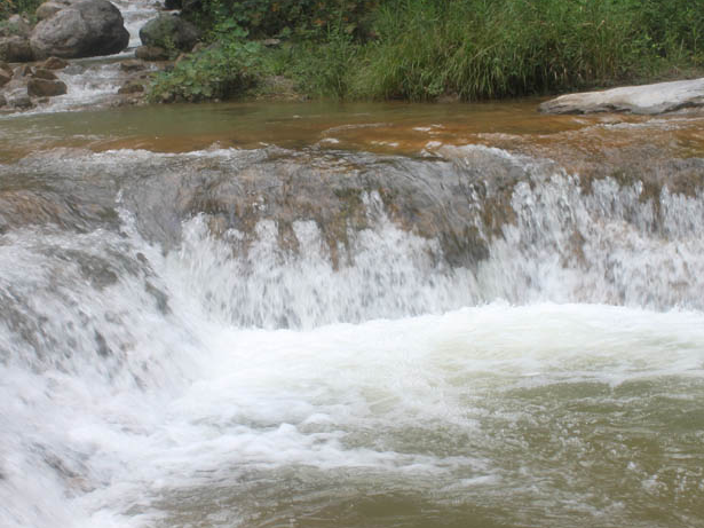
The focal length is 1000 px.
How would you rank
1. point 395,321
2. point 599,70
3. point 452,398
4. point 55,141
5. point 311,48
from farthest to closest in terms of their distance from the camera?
point 311,48 → point 599,70 → point 55,141 → point 395,321 → point 452,398

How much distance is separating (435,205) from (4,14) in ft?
41.9

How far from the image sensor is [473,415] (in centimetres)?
437

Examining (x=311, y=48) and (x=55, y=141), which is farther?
(x=311, y=48)

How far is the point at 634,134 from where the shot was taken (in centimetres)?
698

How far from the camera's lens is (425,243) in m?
6.17

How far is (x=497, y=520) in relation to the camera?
345cm

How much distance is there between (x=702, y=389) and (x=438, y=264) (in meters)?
1.96

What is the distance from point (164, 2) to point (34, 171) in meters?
13.7

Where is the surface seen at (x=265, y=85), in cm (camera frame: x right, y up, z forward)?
(-99, 204, 1135)

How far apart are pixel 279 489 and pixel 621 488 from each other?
1248 mm

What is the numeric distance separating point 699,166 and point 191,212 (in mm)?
3282

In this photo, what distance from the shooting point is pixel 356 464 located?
13.0 feet

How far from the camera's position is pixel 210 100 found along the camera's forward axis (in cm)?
1113

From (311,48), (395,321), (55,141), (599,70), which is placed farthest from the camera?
(311,48)

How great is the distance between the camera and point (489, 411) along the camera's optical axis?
440 centimetres

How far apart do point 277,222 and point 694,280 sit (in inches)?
103

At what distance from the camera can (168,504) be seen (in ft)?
12.3

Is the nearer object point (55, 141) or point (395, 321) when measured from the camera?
point (395, 321)

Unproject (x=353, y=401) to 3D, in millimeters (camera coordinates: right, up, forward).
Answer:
(5, -626, 4603)

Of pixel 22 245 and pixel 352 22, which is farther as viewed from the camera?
pixel 352 22

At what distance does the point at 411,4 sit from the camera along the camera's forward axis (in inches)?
426

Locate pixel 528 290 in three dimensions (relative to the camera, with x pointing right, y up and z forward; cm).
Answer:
(110, -16, 626)
